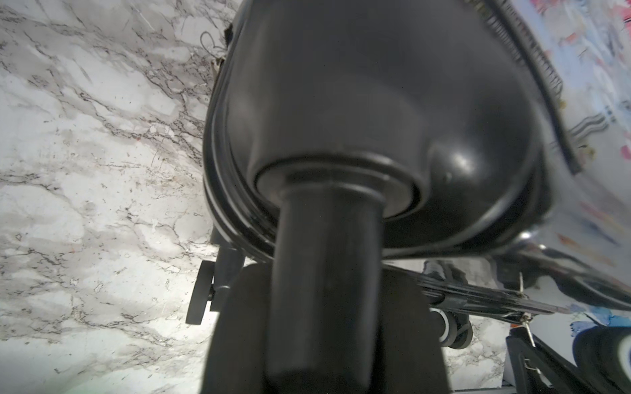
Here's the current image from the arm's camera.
**Need depth of point <52, 218> from the camera. No need to be exact.**
about 243 mm

**Need depth of point <49, 236> from the camera. No need to be exact.**
about 242 mm

**Need depth of point <179, 237> from the camera. No need to be exact.**
about 290 mm

**Need depth of point <186, 70> from the camera. No need to be exact.**
about 293 mm

**Need depth of point <144, 147> from the camera. No need to be exact.**
about 276 mm

